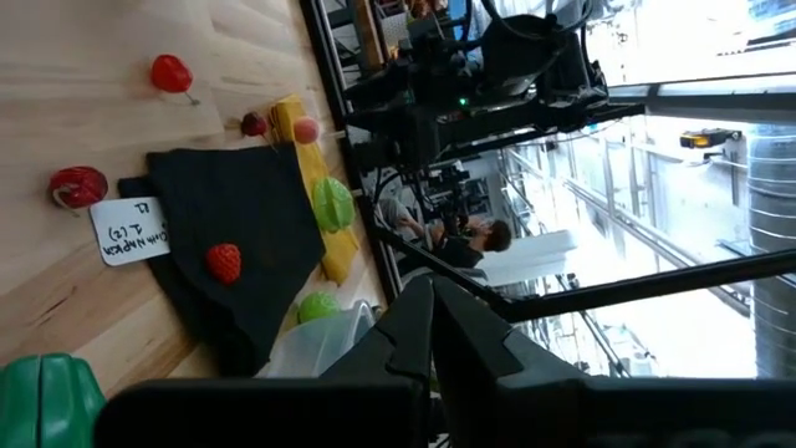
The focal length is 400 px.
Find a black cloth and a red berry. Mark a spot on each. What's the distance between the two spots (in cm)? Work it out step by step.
Black cloth: pixel (230, 193), depth ≈ 32.9 cm
Red berry: pixel (222, 254), depth ≈ 28.3 cm
Offset across the image ≈ 4.9 cm
Depth offset = 32.9 - 28.3 = 4.6 cm
Distance = √(offset across the image² + depth offset²) = √(4.9² + 4.6²) = 6.7 cm
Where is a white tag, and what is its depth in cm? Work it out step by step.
Location: (128, 219)
Opposite edges: (97, 237), (165, 219)
Span in the image = √((165 - 97)² + (237 - 219)²) = 70 px
Real span ≈ 4.1 cm
Depth = focal length · real span / span in the image = 400 · 4.1 / 70 = 23.4 cm
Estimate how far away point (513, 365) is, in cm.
6.1
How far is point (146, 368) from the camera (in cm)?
22.1
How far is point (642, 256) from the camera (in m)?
3.366
